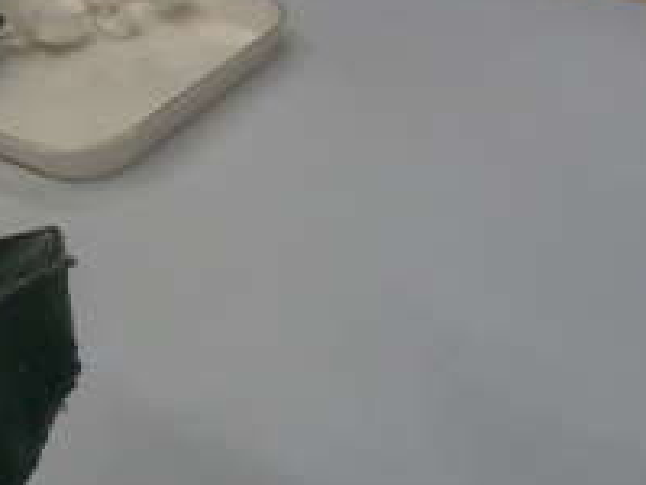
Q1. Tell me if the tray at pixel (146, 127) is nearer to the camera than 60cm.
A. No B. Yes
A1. B.

